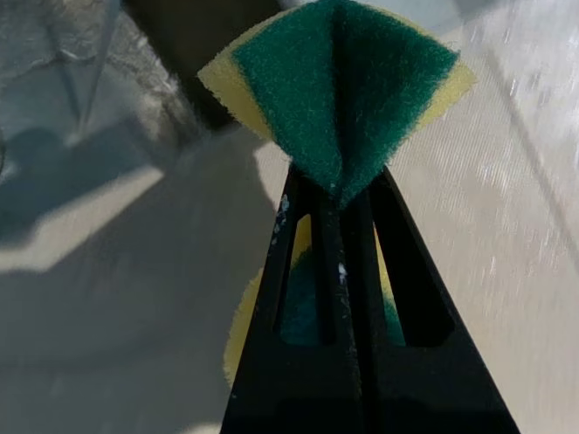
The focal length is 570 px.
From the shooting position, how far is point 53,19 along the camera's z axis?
585 mm

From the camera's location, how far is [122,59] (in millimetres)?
614

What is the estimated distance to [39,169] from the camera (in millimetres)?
551

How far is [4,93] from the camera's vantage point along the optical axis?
0.549m

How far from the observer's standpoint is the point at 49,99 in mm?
569

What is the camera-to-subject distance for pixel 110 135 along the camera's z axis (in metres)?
0.594

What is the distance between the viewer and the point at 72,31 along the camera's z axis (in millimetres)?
593

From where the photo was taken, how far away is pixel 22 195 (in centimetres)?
53.8
